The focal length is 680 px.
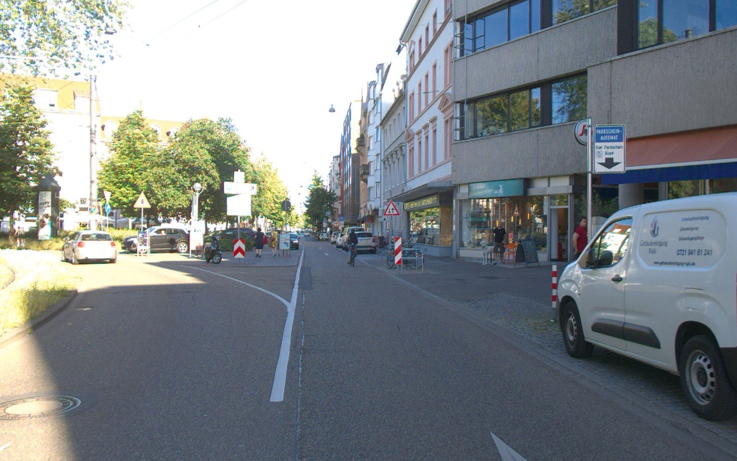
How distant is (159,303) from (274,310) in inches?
114

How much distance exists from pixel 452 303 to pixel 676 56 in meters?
7.68

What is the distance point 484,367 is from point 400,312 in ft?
16.6

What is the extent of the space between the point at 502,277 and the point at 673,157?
690 cm

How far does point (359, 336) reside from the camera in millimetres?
9636

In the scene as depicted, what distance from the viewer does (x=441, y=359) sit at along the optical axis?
7.99 meters

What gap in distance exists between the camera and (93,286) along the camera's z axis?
1845 cm

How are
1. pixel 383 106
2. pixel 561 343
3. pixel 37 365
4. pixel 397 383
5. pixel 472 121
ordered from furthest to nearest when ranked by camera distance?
1. pixel 383 106
2. pixel 472 121
3. pixel 561 343
4. pixel 37 365
5. pixel 397 383

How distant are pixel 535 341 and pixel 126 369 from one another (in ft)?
17.6

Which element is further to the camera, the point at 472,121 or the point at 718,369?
the point at 472,121

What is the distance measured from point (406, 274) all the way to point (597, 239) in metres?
16.4

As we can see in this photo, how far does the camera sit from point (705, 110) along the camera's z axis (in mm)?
14970

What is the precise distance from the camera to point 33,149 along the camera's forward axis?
51.3 metres

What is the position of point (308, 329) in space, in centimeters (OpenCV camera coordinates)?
(-91, 145, 1039)

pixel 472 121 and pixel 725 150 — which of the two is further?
pixel 472 121

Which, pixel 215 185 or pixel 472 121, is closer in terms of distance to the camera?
pixel 472 121

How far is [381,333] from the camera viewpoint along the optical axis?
10.00m

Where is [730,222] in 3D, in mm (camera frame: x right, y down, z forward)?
(2964, -65, 5545)

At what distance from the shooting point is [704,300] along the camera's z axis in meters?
5.69

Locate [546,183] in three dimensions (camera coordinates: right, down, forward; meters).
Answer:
(7.64, -1.92, 28.95)

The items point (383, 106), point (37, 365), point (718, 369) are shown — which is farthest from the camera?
point (383, 106)

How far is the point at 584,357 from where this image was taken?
324 inches

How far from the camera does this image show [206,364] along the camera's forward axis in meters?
7.65
